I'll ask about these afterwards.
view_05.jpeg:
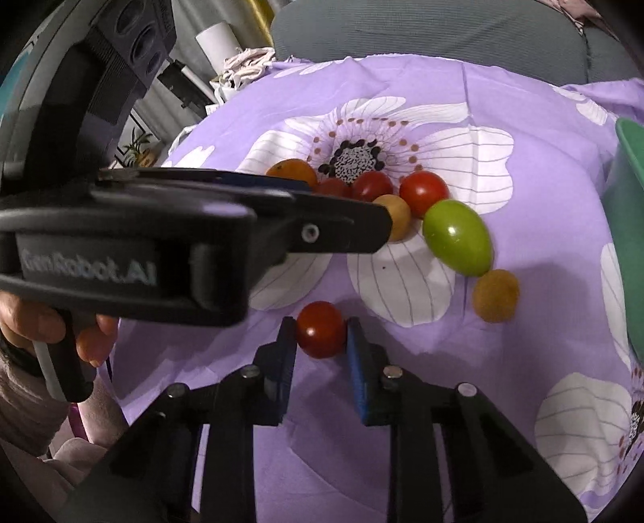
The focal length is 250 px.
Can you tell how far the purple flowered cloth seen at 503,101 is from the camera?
About 18.3 centimeters
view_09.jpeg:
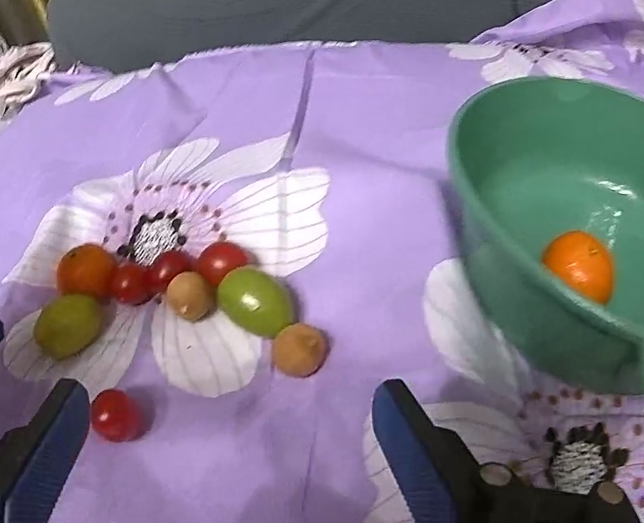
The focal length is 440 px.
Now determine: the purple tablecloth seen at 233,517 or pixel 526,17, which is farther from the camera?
Pixel 526,17
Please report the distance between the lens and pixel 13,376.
About 21.0 centimeters
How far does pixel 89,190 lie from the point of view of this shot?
About 30.7 centimeters
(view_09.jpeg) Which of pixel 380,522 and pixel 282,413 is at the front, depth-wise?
Pixel 380,522
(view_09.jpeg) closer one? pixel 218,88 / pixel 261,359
Pixel 261,359
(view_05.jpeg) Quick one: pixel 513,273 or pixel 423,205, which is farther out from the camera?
Pixel 423,205
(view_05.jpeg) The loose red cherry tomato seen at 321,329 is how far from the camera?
About 10.8 centimeters
